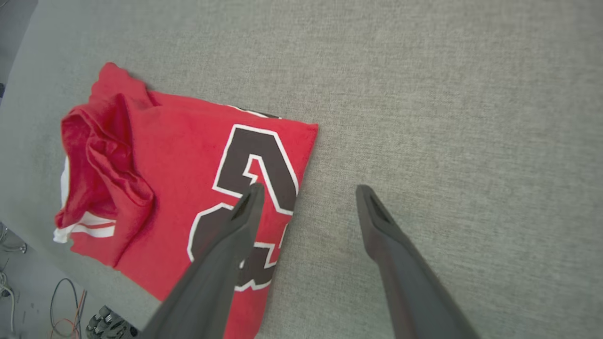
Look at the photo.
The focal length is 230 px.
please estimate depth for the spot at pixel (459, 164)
~0.126 m
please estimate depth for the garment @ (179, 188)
~0.162 m
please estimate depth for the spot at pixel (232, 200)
~0.145 m
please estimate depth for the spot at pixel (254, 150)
~0.146 m
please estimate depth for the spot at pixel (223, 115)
~0.161 m
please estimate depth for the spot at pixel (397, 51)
~0.144 m
